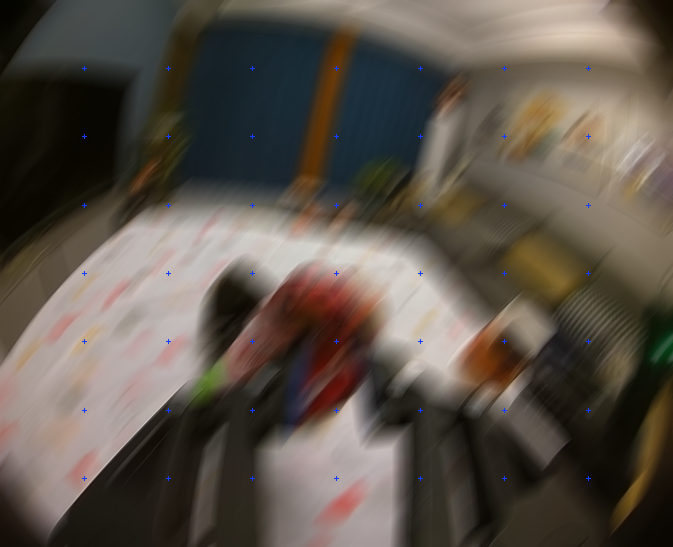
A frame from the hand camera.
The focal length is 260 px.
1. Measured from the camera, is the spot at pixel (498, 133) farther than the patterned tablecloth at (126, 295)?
yep
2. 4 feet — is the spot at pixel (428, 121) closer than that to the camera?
nope
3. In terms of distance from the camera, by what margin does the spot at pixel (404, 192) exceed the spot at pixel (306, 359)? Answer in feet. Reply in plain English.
The spot at pixel (404, 192) is farther by 9 feet.
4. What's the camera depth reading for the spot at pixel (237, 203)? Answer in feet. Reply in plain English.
Maybe 9 feet.
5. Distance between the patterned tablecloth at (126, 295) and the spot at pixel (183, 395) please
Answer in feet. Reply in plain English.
roughly 1 foot
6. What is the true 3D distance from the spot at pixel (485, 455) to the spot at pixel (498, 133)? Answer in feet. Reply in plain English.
My estimate is 11 feet.
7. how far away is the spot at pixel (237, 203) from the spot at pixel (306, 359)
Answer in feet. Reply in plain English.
Looks like 10 feet.
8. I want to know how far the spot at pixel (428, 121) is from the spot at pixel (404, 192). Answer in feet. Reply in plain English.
approx 4 feet
